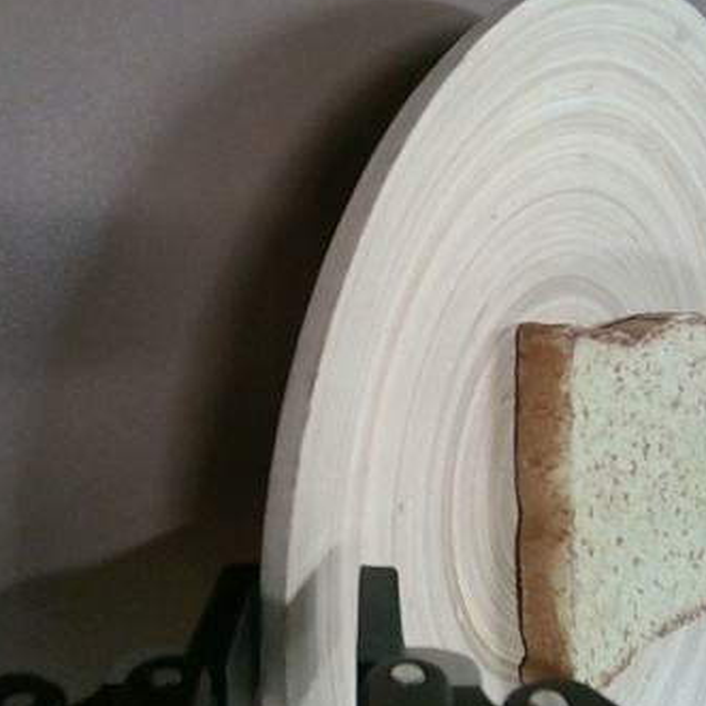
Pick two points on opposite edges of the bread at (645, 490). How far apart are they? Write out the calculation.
Actual size: about 11.3 cm
Edge pixels: (645, 314), (645, 647)
Size in pixels = 647 - 314 = 333 px
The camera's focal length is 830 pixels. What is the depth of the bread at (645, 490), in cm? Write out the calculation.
Distance = focal length * actual size / size in pixels = 830 * 11.3 / 333 = 28.2 cm
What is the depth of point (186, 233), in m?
0.18
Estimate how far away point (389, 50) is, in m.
0.23
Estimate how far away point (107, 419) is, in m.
0.17
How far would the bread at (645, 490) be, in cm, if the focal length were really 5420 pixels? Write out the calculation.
Distance = focal length * actual size / size in pixels = 5420 * 11.3 / 333 = 183.9 cm
